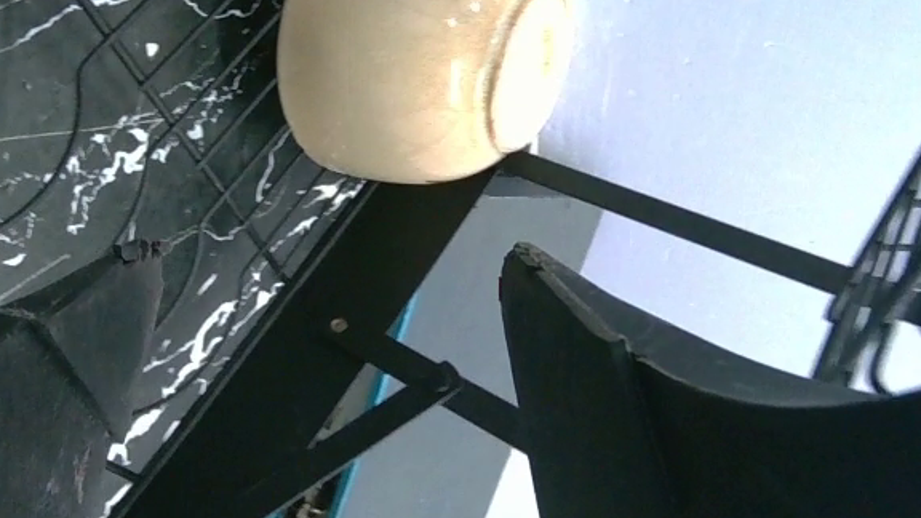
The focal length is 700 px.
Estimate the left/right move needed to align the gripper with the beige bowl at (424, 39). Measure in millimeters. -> right by 28 mm
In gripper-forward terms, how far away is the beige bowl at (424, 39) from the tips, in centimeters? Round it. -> 9 cm
